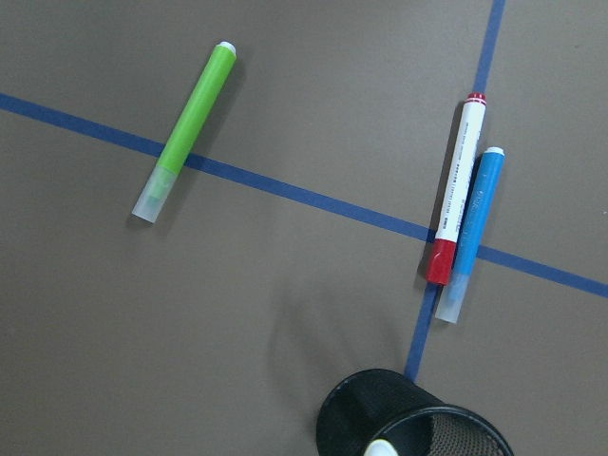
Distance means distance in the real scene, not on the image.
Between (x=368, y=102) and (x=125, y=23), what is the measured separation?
17.7 cm

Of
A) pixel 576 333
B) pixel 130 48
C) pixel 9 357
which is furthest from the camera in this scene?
pixel 576 333

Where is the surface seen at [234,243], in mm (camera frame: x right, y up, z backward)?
(-47, -9, -299)

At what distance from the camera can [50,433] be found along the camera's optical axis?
10.70 inches

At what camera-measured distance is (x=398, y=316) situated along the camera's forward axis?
1.022 ft

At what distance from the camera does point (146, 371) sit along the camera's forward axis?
283 millimetres

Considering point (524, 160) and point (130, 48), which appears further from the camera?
point (524, 160)

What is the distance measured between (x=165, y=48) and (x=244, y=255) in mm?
153

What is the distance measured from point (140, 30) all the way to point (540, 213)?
1.049 feet

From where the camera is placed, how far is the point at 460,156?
12.48 inches

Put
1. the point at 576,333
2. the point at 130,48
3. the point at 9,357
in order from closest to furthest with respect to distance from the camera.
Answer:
the point at 9,357, the point at 130,48, the point at 576,333

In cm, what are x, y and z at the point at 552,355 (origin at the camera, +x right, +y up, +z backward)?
(18.4, -9.3, -32.6)

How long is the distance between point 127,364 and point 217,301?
68 mm

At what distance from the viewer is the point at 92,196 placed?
0.289 meters

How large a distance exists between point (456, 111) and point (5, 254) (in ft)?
1.069

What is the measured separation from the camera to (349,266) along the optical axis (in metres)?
0.309

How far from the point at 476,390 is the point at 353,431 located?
0.409ft

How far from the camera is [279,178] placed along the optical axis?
308 mm

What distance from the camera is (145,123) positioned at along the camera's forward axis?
298 millimetres

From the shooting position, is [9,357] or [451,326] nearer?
[9,357]

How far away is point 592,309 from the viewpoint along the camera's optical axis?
0.334 metres

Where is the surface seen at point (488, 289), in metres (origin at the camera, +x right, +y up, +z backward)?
(0.136, -0.044, -0.324)
